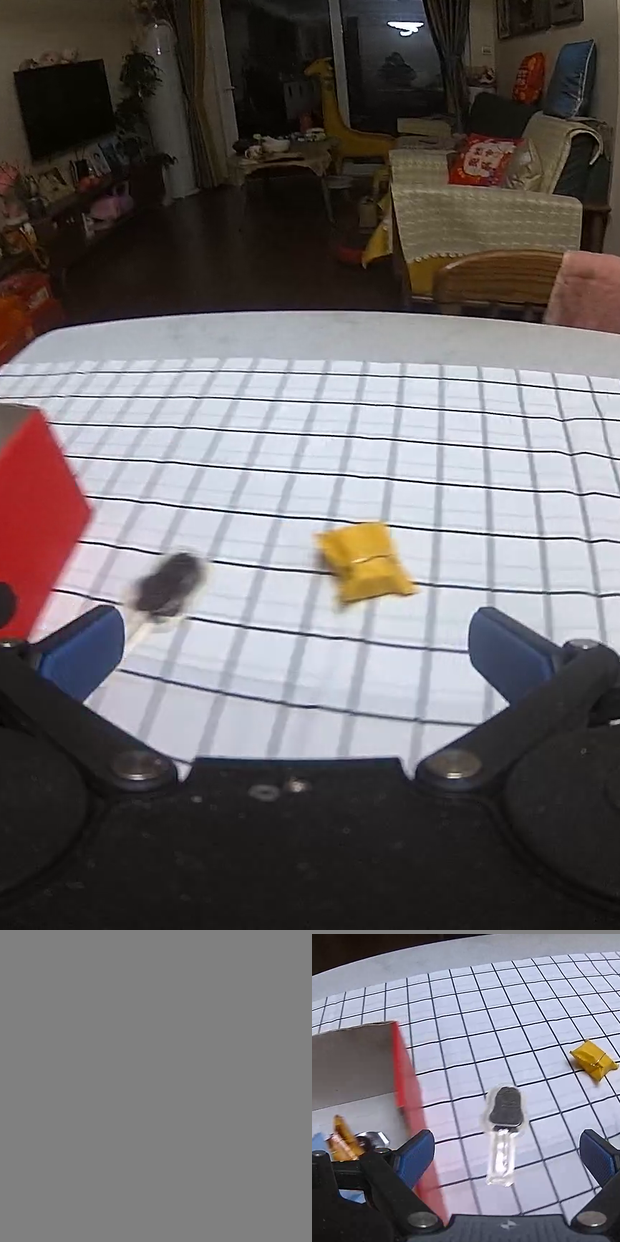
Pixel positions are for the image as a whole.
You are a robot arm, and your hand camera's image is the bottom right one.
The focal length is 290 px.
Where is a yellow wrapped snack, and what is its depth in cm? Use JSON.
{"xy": [594, 1060], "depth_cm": 33.9}
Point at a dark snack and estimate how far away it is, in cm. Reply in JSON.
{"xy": [505, 1117], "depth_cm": 30.3}
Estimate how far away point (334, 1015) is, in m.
0.403
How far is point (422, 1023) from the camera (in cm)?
39.5
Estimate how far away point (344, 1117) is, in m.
0.295
